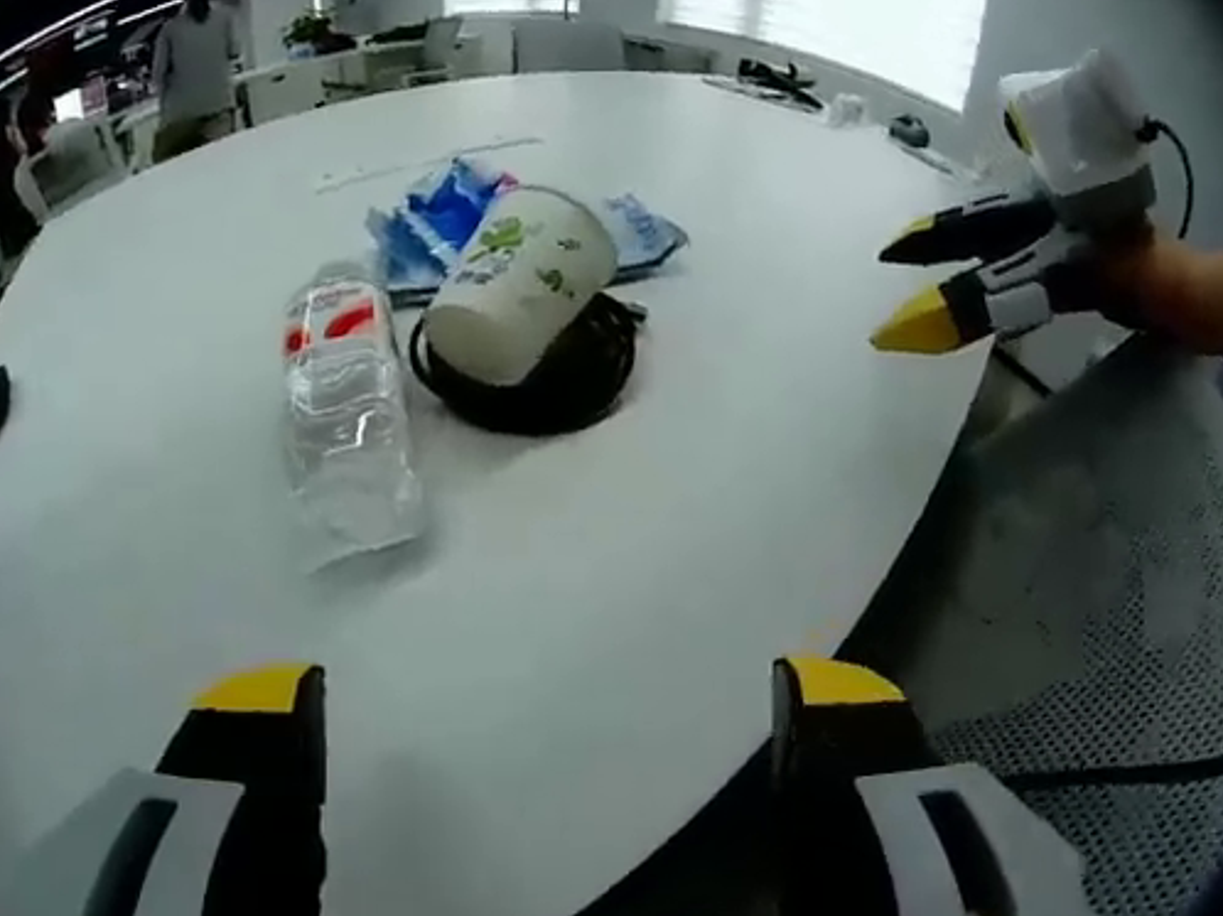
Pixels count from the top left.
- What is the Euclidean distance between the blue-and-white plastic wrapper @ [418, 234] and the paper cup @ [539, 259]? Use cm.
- ~16.2 centimeters
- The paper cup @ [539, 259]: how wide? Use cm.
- ~5.6 centimeters
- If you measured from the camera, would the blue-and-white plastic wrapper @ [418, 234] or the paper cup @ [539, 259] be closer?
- The paper cup
